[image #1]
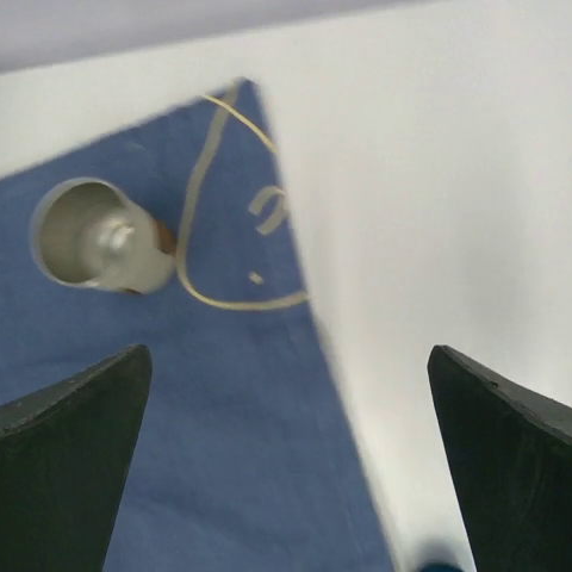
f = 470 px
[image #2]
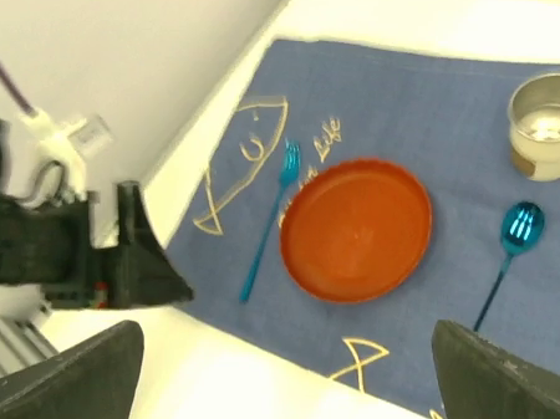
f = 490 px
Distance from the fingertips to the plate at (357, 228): 0.416 m.
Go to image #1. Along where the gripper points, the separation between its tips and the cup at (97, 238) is 0.187 m.
